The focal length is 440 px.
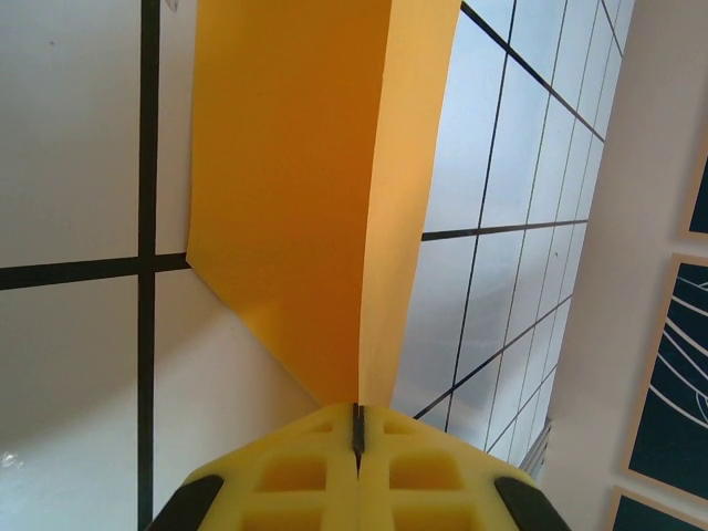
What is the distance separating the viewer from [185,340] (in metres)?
0.109

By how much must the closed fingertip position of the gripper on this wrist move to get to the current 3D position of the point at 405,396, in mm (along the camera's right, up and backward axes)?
(26, -31, -127)

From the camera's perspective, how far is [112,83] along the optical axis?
0.083 m

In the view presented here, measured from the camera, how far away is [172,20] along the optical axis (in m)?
0.090

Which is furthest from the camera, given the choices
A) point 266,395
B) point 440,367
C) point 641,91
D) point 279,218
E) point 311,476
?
point 641,91

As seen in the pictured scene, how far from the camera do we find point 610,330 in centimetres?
61.7

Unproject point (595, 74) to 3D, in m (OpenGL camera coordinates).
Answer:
(0.239, 0.189, -0.424)

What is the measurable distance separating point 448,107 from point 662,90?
0.533 m

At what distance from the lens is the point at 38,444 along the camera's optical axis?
0.282 ft

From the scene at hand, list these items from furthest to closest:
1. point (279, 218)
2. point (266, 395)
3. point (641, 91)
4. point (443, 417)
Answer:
point (641, 91), point (443, 417), point (266, 395), point (279, 218)

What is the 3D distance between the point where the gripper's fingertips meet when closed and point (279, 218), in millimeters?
48

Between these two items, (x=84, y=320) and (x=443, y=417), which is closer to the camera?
(x=84, y=320)

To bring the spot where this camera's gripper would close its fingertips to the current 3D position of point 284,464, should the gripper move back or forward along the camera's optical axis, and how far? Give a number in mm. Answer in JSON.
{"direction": "back", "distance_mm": 22}

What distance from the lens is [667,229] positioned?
1.868 ft

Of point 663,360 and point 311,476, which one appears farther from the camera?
point 663,360

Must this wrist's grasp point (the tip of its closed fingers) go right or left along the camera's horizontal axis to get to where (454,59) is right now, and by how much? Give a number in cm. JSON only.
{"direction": "right", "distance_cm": 4.3}

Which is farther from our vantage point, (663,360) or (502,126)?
(663,360)

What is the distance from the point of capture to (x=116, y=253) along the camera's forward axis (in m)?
0.091

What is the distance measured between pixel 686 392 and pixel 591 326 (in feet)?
0.452

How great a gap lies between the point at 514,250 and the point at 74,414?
0.977ft

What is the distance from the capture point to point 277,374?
0.139m

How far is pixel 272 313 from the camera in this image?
102mm

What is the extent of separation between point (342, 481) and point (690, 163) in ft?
2.204

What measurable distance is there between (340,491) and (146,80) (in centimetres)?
8.5

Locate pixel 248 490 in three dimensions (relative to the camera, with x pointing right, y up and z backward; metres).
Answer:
(-0.015, -0.031, -0.061)

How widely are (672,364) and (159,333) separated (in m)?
0.685

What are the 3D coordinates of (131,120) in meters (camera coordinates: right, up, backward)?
(-0.044, 0.030, -0.087)
